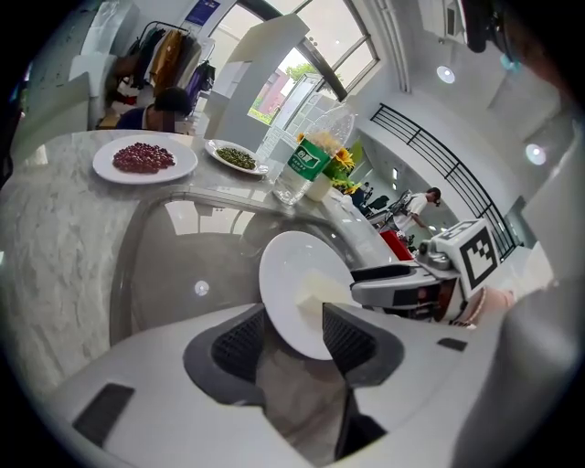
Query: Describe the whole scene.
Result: A gripper reaches over a marble-patterned table where a white plate holds a pale block, and other white plates hold dark red and green items. A clear bottle with a green label and some yellow flowers stand further back. Behind the table are a rack of clothes, large windows, people and a black railing.
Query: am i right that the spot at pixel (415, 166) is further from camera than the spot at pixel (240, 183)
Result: yes
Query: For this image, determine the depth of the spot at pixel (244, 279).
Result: 12.2 centimeters
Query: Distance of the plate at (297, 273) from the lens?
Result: 16.0 centimeters
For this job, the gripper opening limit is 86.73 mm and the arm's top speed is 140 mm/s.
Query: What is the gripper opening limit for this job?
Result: 86.73 mm
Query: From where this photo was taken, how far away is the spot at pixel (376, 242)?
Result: 55.6 centimeters
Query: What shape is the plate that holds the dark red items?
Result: The plate is round.
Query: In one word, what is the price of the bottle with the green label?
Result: Unknown
